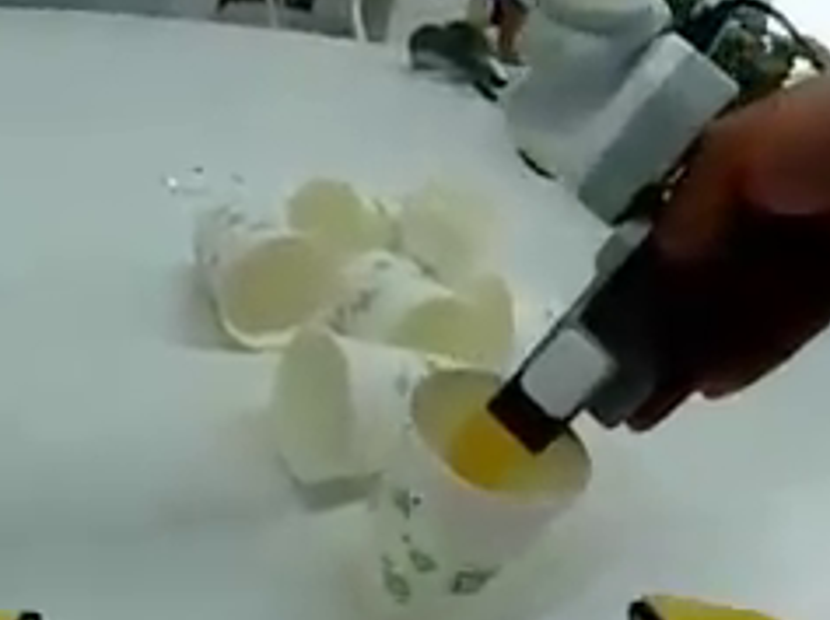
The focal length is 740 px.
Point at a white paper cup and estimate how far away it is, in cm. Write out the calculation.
Location: (337, 387)
Opposite edges: (330, 482), (365, 340)
Size in the image = √((365 − 330)² + (482 − 340)²) = 146 px
Actual size ≈ 6.7 cm
Depth = focal length × actual size / size in the image = 740 × 6.7 / 146 = 34.0 cm
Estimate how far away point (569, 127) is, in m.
0.232
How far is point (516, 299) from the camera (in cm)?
41.9
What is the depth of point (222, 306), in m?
0.410
